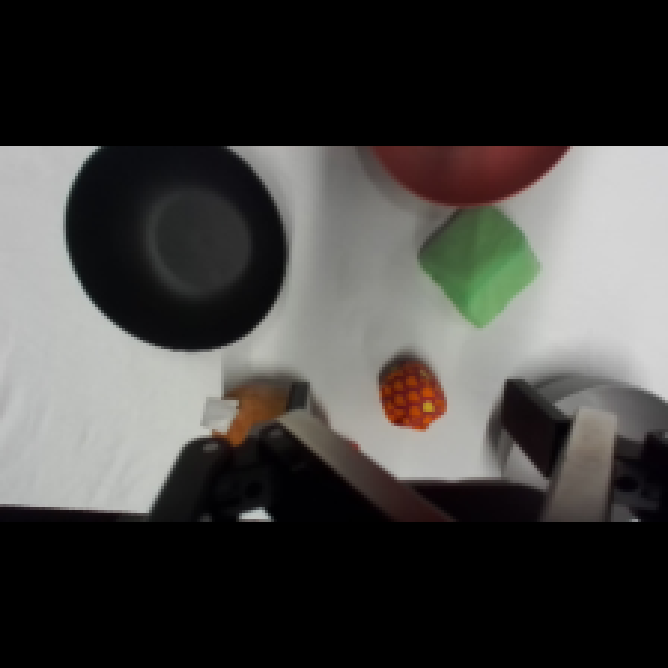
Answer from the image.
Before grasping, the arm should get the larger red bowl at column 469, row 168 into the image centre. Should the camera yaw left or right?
right

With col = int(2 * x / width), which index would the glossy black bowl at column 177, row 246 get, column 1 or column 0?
column 0

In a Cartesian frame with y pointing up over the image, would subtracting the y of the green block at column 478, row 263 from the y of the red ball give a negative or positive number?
negative

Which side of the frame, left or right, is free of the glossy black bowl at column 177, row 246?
right

